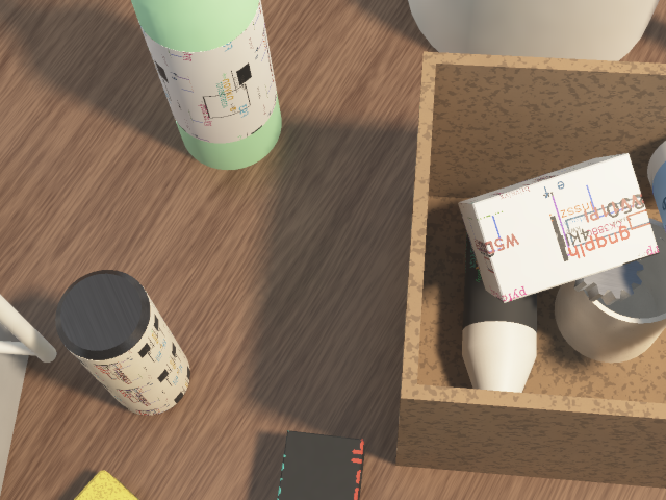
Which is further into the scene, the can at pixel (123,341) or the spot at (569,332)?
the spot at (569,332)
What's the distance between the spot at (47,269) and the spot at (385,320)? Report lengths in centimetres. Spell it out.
twenty-four centimetres
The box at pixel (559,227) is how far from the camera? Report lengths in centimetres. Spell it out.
fifty centimetres
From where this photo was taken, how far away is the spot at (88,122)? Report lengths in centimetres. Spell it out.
seventy-five centimetres
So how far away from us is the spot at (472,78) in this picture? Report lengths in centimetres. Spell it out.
fifty-six centimetres
